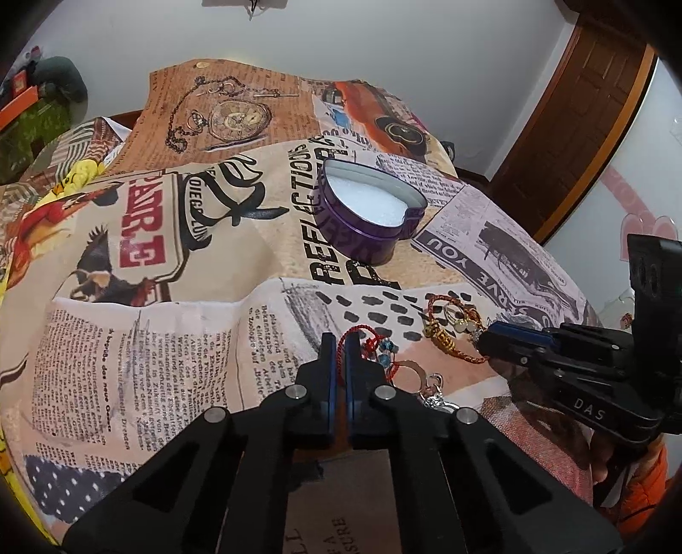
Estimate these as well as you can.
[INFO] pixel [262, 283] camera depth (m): 0.147
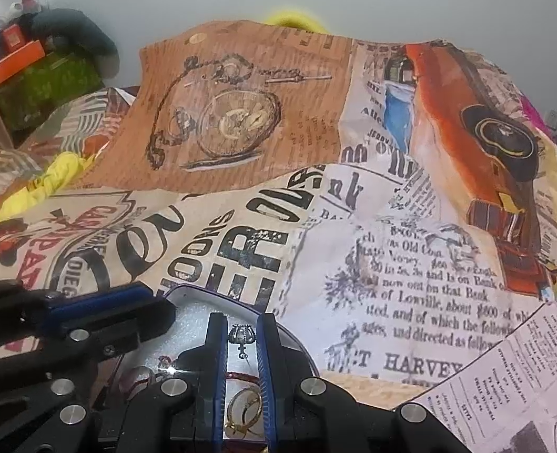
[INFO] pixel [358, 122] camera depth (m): 0.390
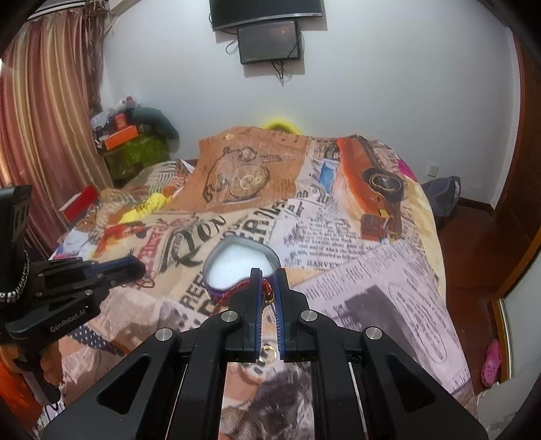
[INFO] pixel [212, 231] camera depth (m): 0.400
